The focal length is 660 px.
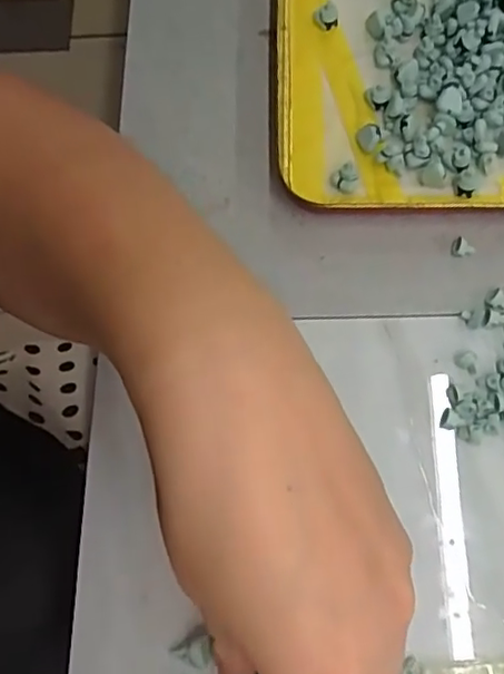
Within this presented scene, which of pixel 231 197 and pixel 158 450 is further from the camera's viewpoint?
pixel 231 197

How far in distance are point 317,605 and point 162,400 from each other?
0.203 feet

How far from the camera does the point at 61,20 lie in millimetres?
1433

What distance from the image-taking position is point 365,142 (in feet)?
0.96

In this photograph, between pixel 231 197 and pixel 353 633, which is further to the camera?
pixel 231 197

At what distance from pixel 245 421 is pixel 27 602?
0.34 m

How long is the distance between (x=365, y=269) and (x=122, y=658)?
0.18 m

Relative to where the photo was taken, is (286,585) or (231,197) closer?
(286,585)

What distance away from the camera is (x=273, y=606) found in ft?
0.52

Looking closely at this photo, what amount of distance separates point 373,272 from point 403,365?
0.144 ft

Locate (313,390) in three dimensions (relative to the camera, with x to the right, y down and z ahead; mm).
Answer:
(18, 15, 182)

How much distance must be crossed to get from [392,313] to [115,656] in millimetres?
170

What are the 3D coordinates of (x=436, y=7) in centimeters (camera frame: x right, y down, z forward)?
(9.0, -16.0, 30.5)

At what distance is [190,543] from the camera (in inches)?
6.56

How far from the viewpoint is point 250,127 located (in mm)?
311

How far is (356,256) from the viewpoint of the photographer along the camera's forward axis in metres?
0.29

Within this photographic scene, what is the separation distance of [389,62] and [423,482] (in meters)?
0.20

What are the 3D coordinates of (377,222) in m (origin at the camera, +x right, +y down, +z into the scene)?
(0.057, -0.052, 0.289)

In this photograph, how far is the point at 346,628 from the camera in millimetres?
159

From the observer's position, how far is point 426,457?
259 mm

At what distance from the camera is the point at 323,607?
15.9 centimetres
